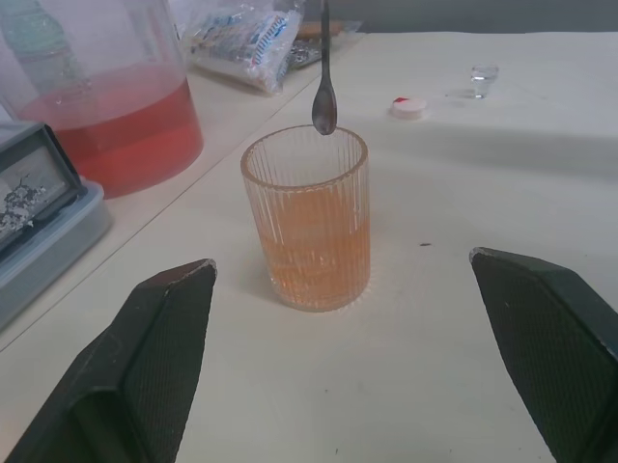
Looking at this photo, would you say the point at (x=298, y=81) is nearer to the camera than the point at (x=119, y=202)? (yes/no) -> no
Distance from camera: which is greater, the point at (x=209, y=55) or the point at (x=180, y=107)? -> It would be the point at (x=209, y=55).
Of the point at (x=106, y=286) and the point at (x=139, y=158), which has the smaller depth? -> The closer one is the point at (x=106, y=286).
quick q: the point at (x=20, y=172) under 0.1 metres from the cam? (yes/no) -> no
